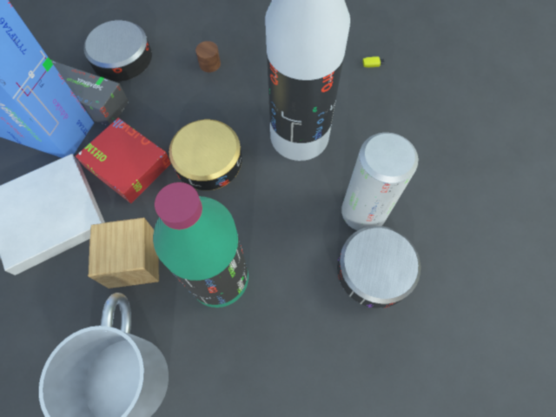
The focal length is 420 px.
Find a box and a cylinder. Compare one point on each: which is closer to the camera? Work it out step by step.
Box: pixel (124, 160), depth ≈ 50.1 cm
Cylinder: pixel (208, 56), depth ≈ 56.3 cm
Compare the depths: 50.1 < 56.3
Closer to the camera: box
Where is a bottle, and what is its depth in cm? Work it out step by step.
Position in the image: (200, 245)
Opposite edges: (171, 270), (230, 215)
Span in the image = √((230 - 171)² + (270 - 215)²) = 81 px
Real span ≈ 6.3 cm
Depth = focal length × real span / span in the image = 420 × 6.3 / 81 = 32.7 cm
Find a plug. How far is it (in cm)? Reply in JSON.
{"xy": [373, 62], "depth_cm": 58.3}
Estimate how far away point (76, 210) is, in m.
0.484
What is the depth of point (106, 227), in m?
0.437
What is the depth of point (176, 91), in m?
0.576
